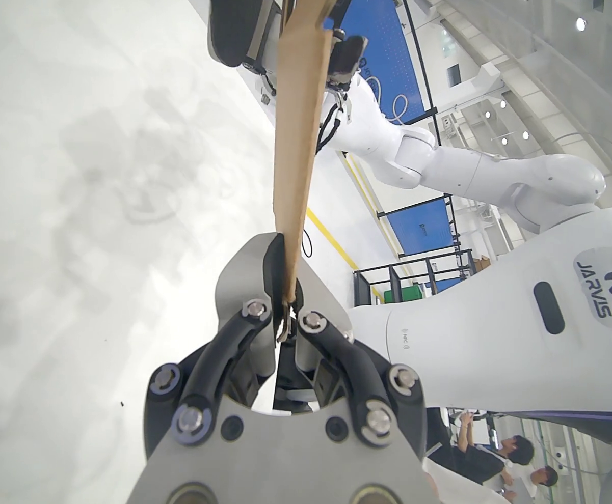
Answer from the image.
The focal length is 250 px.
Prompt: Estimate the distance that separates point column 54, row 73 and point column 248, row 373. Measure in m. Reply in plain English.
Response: The distance is about 0.353 m.

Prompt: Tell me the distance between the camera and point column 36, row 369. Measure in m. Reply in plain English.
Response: I'd estimate 0.159 m.

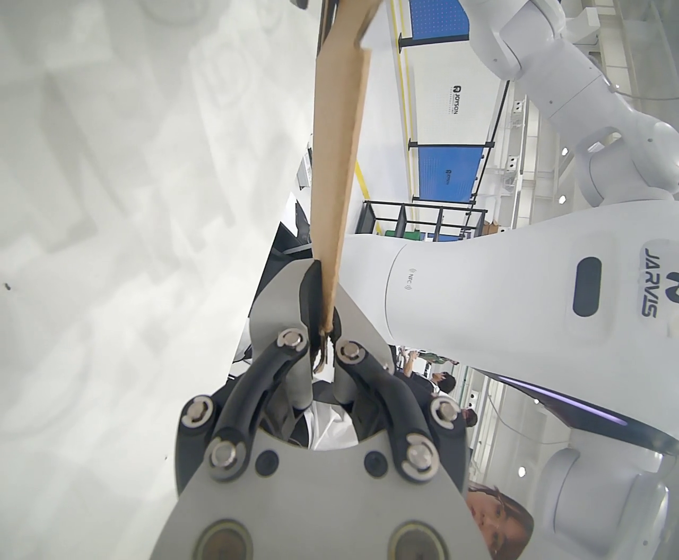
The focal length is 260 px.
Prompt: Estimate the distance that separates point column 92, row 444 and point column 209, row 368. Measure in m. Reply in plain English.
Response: The distance is about 0.133 m.

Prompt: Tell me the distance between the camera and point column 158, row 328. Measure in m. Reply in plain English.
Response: I'd estimate 0.241 m.

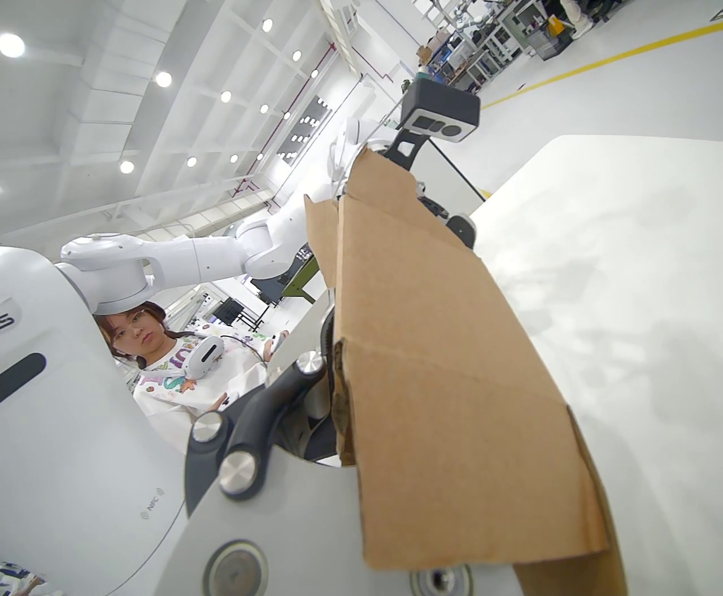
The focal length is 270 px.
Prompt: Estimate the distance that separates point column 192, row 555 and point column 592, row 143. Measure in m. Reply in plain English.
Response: The distance is about 0.586 m.

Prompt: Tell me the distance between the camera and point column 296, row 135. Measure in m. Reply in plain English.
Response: I'd estimate 5.771 m.

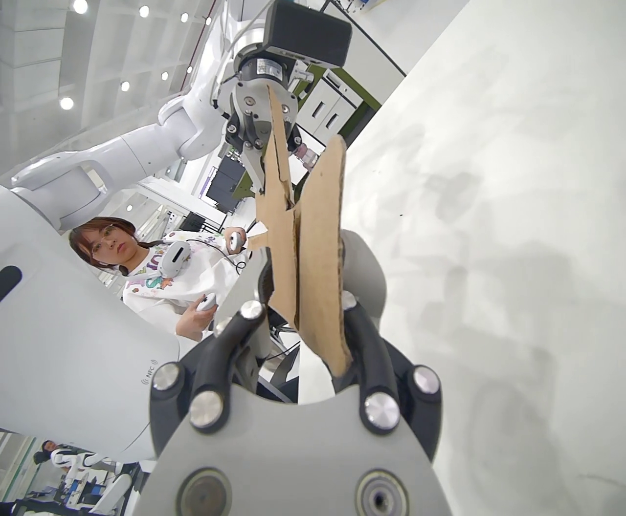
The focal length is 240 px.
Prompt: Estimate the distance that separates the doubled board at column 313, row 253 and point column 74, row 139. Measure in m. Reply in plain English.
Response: The distance is about 6.165 m.

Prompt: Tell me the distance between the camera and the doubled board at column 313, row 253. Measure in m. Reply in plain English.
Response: I'd estimate 0.090 m.

